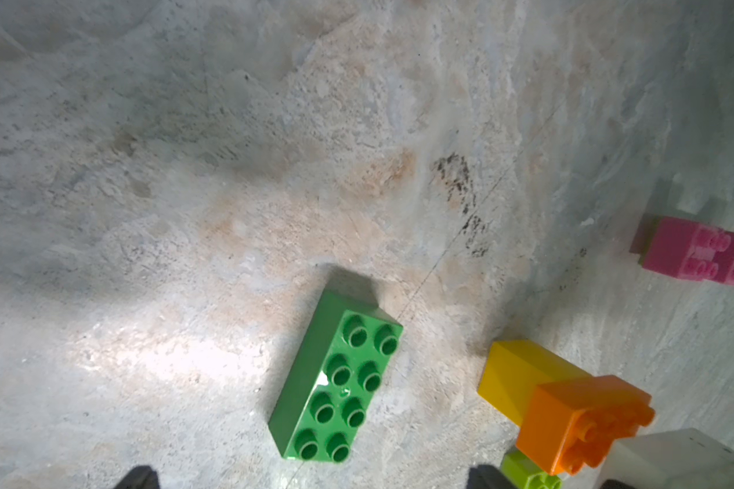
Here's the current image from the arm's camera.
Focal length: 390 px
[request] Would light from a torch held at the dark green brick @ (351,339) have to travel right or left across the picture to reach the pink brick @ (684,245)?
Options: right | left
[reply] right
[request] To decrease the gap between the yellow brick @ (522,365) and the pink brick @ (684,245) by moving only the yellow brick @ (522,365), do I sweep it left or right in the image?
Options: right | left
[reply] right
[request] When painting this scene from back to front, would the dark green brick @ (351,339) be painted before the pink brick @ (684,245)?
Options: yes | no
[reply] no
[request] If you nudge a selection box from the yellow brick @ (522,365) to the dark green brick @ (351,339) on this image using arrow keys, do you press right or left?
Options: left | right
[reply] left
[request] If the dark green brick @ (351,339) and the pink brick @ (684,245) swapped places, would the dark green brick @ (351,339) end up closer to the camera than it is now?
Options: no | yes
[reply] no
